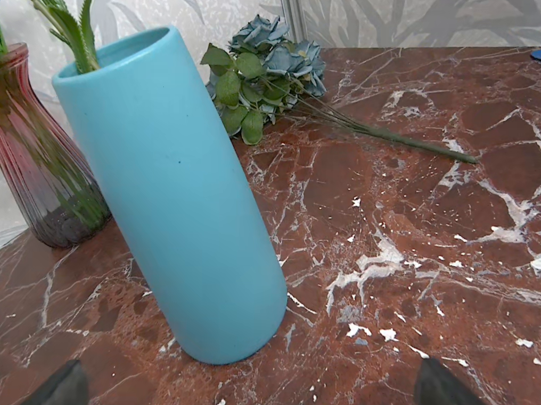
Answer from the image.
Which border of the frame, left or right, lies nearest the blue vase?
left
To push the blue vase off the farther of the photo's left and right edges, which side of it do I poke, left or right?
left
